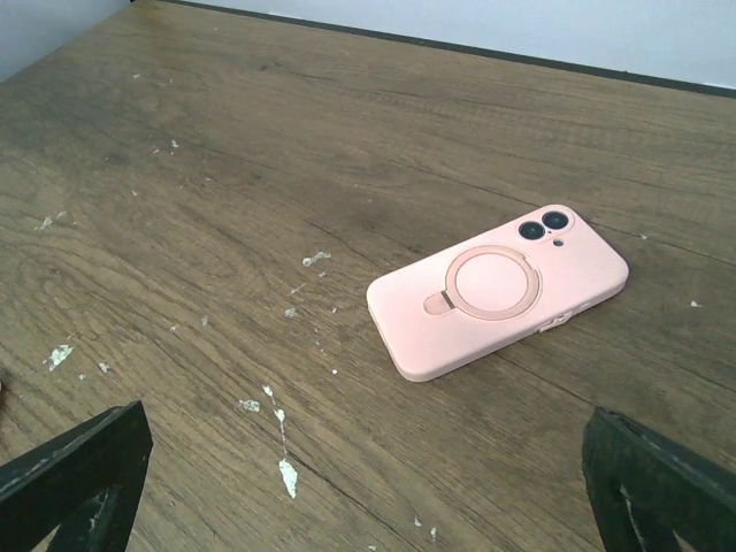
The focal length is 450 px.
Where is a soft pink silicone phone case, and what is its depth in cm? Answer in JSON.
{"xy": [449, 309], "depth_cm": 27.3}
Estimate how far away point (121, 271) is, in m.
0.361
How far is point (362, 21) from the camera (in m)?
0.555
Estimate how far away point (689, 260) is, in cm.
27.6
